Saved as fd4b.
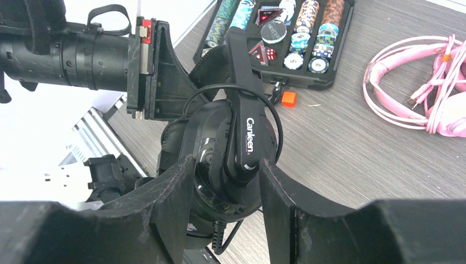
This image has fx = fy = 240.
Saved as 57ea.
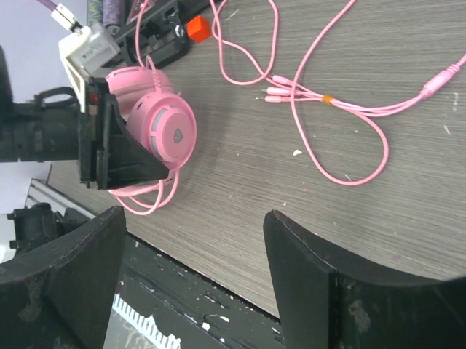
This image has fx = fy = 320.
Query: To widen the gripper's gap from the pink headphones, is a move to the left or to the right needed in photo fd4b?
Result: left
